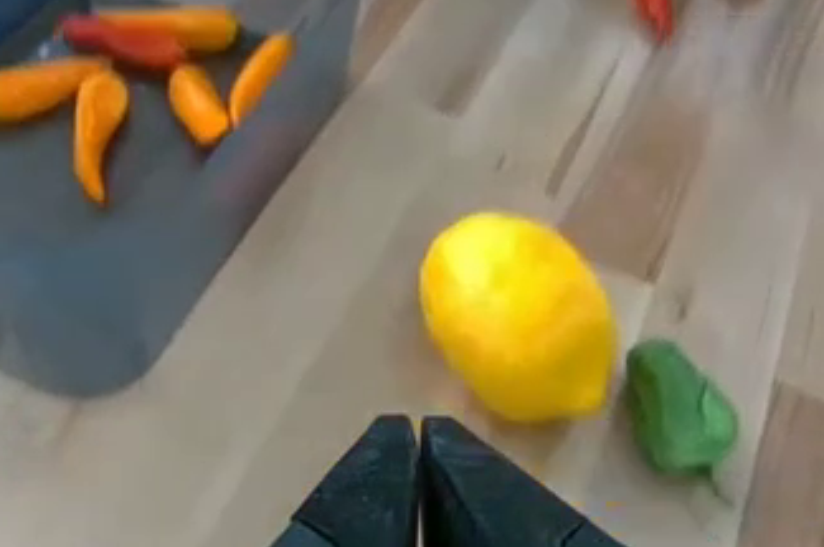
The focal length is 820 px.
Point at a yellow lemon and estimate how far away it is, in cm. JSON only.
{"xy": [518, 320], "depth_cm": 21.8}
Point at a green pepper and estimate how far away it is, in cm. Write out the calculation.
Location: (683, 411)
Endpoints: (639, 449), (711, 378)
Size in pixels = √((711 - 639)² + (449 - 378)²) = 101 px
Actual size ≈ 2.9 cm
Distance = focal length · actual size / size in pixels = 820 · 2.9 / 101 = 23.5 cm
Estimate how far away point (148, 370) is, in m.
0.253
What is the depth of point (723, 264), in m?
0.288
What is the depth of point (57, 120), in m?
0.309
